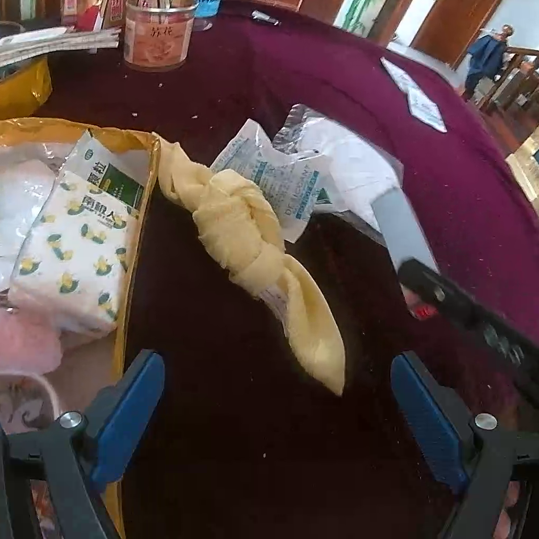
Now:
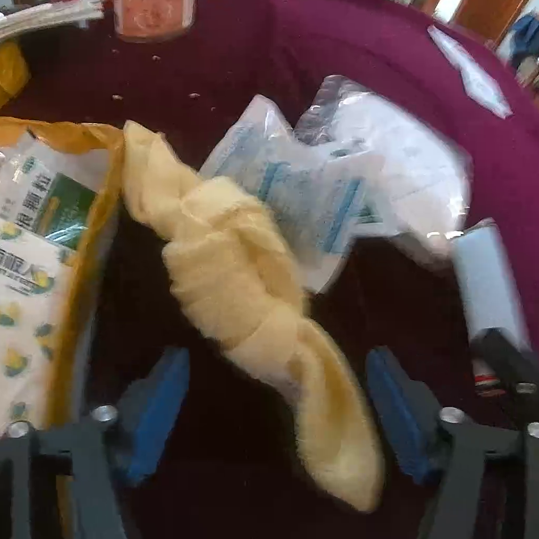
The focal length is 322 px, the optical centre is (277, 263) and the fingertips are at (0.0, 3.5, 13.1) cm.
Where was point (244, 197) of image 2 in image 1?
[246, 180]
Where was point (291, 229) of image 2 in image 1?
[274, 203]
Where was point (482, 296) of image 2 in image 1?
[400, 239]
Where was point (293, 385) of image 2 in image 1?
[281, 297]
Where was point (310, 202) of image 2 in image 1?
[286, 186]
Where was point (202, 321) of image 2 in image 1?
[220, 255]
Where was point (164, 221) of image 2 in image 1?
[189, 198]
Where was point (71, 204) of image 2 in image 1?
[119, 185]
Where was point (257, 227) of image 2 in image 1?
[256, 196]
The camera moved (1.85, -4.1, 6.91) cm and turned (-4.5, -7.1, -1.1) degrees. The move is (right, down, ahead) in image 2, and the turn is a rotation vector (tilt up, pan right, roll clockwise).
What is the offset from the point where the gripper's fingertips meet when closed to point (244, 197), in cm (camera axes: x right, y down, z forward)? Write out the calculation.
In image 1: (246, 180)
Lens distortion: small
Without the rotation = (246, 180) rotated by (4.5, 7.1, 1.1) degrees = (288, 153)
Shift in x = 288 − 244 = 44 px
Pixels from centre = 288 − 277 = 11 px
Depth = (focal length × move right − pixels from centre × move ahead) / shift = (322 × 1.85 − 11 × 6.91) / 44 = (595.7 − 76.01) / 44 = 519.69 / 44 = 11.8 cm
Right of the camera = (x − centre x) × depth / focal length = (244 − 277) × 11.8 / 322 = -1.2 cm
Down from the camera = (y − centre y) × depth / focal length = (197 − 263) × 11.8 / 322 = -2.4 cm
From the fingertips = (right, down, depth) − fingertips = (-1.2, -2.4, 11.8) − (0.0, 3.5, 13.1) = (-1.2, -5.9, -1.3) cm
Between the fingers? no
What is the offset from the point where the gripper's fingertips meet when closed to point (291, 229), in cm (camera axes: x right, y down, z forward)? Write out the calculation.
In image 1: (274, 203)
Lens distortion: small
Without the rotation = (274, 203) rotated by (4.5, 7.1, 1.1) degrees = (316, 176)
Shift in y = 176 − 229 = -53 px
Pixels from centre = 176 − 263 = -87 px
Depth = (focal length × move down − pixels from centre × move ahead) / shift = (322 × (-4.1) − (-87) × 6.91) / (-53) = (-1320.2 − (-601.17)) / (-53) = -719.03 / (-53) = 13.6 cm
Right of the camera = (x − centre x) × depth / focal length = (291 − 277) × 13.6 / 322 = 0.6 cm
Down from the camera = (y − centre y) × depth / focal length = (229 − 263) × 13.6 / 322 = -1.4 cm
From the fingertips = (right, down, depth) − fingertips = (0.6, -1.4, 13.6) − (0.0, 3.5, 13.1) = (0.6, -4.9, 0.5) cm
Between the fingers? no
